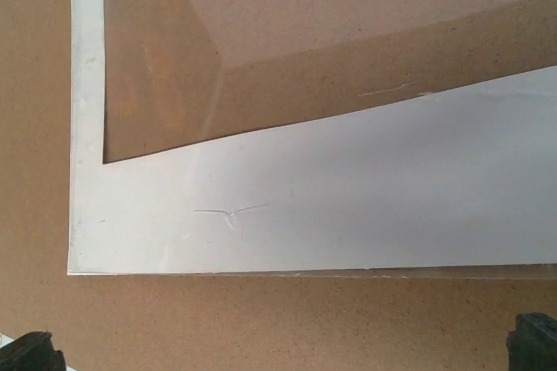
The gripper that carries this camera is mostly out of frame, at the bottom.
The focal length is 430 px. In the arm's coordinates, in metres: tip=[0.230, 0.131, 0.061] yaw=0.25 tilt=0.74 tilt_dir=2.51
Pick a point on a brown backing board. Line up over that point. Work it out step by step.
Brown backing board: at (326, 357)
Spot straight below the gripper: (347, 321)
Offset right in the picture ≈ -0.007 m
Offset up in the picture ≈ -0.013 m
Picture right, in the arm's axes = (cos(yaw), sin(yaw)) = (cos(0.25), sin(0.25)) = (0.969, 0.247)
Picture up, in the arm's axes = (-sin(yaw), cos(yaw)) = (-0.247, 0.969)
Move = offset right × picture right + offset up × picture up = -0.007 × (0.969, 0.247) + (-0.013) × (-0.247, 0.969) = (-0.004, -0.014) m
Target = tip + move = (0.230, 0.131) + (-0.004, -0.014) = (0.226, 0.117) m
Distance to move = √((-0.004)² + (-0.014)²) = 0.015 m
Lined up to begin with (within 0.02 m)? 0.015 < 0.02, so yes
